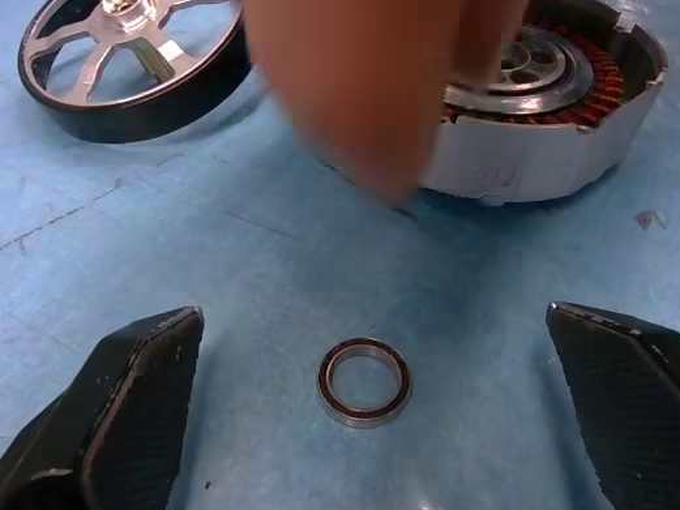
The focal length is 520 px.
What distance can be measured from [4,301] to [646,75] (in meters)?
0.182

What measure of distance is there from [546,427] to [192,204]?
0.108 meters

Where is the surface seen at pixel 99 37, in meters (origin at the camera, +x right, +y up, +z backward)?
(-0.079, 0.071, -0.169)

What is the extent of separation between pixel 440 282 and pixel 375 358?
28 millimetres

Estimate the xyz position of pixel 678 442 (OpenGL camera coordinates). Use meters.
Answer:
(0.043, -0.024, -0.065)

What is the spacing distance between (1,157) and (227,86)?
0.075 metres

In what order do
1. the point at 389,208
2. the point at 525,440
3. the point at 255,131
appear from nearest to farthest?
1. the point at 525,440
2. the point at 389,208
3. the point at 255,131

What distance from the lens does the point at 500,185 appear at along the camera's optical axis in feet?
0.439

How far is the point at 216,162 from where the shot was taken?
0.531ft

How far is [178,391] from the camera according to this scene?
9.1 centimetres

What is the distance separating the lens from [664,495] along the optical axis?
0.067m

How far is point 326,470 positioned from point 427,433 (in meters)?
0.022

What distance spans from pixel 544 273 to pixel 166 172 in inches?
4.44

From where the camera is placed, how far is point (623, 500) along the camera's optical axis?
77mm

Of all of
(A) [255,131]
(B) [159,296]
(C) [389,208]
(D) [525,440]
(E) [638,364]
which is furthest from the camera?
(A) [255,131]

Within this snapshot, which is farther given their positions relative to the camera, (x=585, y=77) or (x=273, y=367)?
(x=585, y=77)

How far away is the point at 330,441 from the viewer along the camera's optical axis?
10.2 centimetres

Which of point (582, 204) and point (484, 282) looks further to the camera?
point (582, 204)

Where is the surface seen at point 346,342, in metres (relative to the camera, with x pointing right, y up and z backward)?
(0.001, -0.020, -0.115)

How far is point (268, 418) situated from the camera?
0.104m

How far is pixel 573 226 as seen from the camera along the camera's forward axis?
14.5 cm

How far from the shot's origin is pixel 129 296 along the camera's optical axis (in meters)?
0.124
